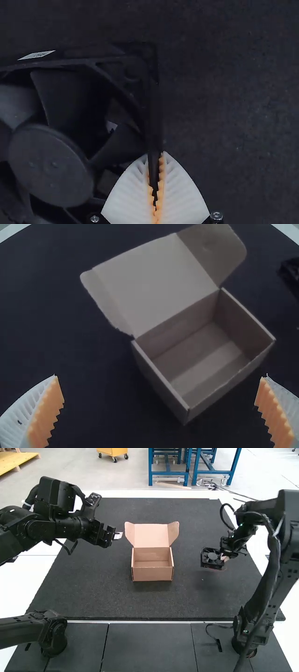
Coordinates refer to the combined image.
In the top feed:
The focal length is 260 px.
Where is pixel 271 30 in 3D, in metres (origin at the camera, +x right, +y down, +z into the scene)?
(0.081, -0.059, 0.148)

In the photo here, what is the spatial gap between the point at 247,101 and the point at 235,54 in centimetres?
3.4

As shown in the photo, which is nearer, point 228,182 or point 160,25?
point 160,25

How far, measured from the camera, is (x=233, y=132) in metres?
0.180

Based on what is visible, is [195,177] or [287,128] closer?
[287,128]

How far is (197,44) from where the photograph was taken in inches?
6.40

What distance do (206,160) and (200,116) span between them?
36mm

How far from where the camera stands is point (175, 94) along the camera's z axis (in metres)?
0.178

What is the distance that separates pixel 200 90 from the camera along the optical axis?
174 millimetres

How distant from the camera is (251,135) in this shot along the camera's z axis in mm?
177

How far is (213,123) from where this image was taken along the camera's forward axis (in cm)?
18.0

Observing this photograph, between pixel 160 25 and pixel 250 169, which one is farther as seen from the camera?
pixel 250 169

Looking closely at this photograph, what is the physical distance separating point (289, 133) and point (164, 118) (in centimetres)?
9.8

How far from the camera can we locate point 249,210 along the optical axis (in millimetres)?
200

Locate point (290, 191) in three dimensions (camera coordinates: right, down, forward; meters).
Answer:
(0.121, 0.065, 0.186)

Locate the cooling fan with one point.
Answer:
[70,140]

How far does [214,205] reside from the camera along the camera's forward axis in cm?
20.5

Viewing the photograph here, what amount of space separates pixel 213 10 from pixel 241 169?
0.399 ft
